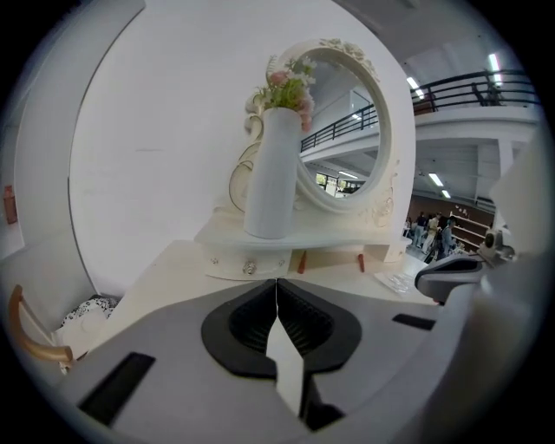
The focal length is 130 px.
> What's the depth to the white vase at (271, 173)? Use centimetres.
21.4
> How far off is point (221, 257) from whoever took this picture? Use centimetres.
21.6
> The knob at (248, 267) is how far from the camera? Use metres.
0.229
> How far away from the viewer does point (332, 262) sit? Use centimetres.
35.9
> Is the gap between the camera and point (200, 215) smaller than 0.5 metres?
Yes.
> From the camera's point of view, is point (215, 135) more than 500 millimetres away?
No.
